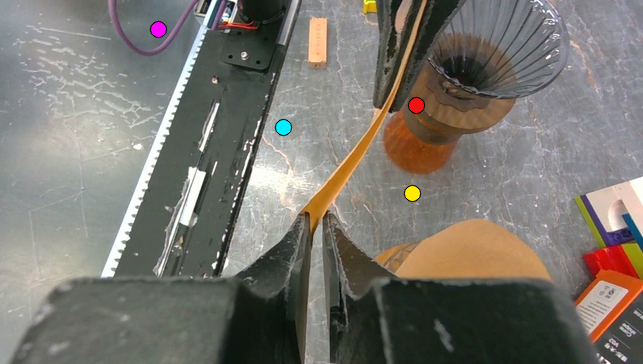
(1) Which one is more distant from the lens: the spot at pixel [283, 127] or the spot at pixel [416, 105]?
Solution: spot at pixel [283, 127]
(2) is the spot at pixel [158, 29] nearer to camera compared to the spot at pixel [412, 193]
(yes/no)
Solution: No.
